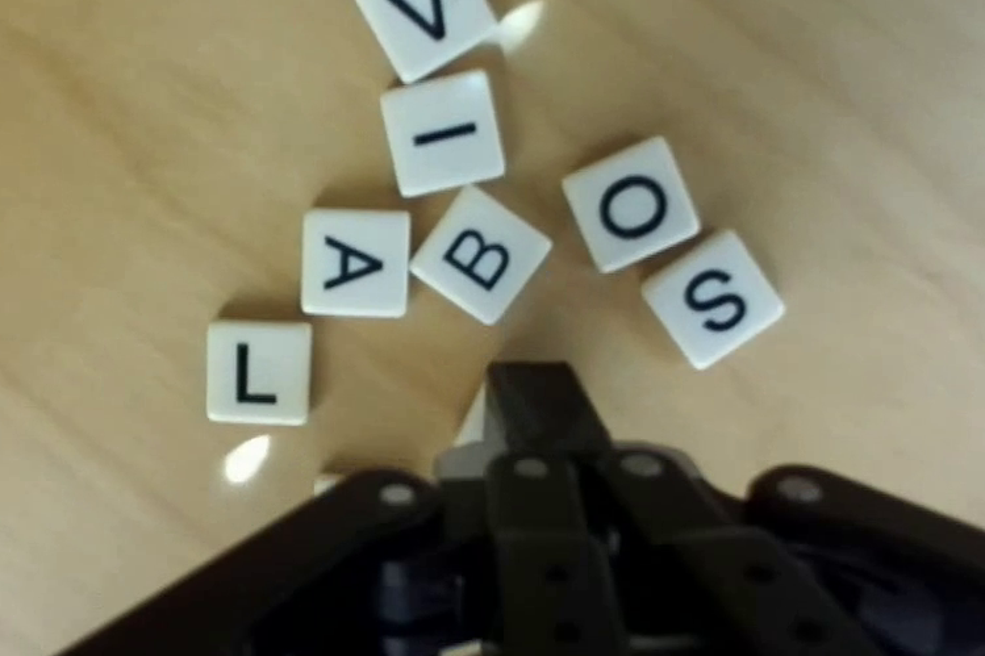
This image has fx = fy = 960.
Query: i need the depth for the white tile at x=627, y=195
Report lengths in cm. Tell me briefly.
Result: Looks like 16.6 centimetres.
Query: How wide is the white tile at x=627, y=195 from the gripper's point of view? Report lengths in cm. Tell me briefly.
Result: About 1.9 centimetres, judging by the image.
